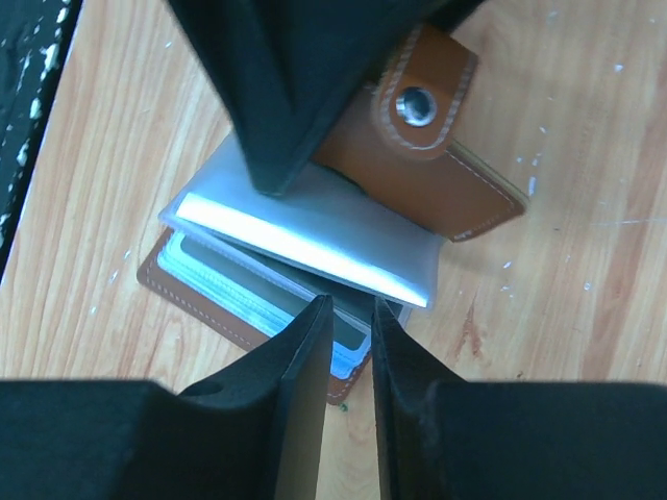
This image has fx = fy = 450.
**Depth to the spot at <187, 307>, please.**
19.9 centimeters

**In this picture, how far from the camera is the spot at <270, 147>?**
13.1 centimeters

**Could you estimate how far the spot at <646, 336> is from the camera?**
20.2 centimeters

